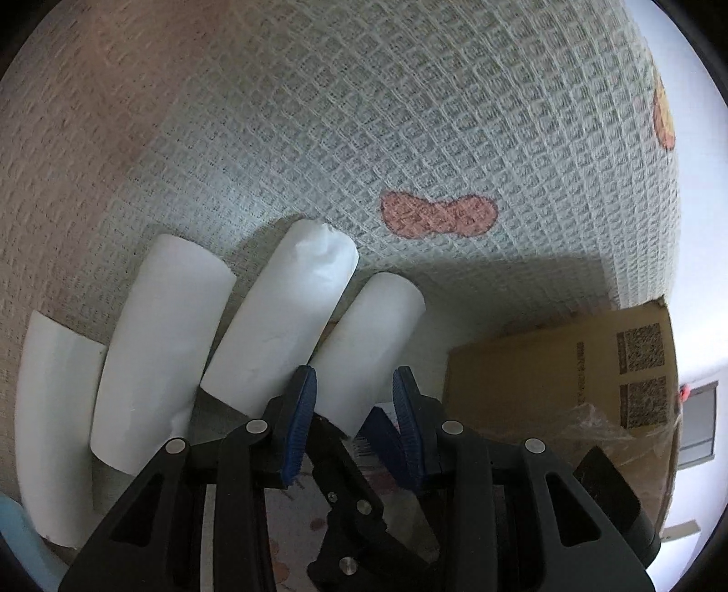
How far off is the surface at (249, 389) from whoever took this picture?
10.2 cm
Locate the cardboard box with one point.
(560, 364)
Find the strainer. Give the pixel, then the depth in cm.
no strainer in view
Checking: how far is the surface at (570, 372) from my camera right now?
14.3 cm
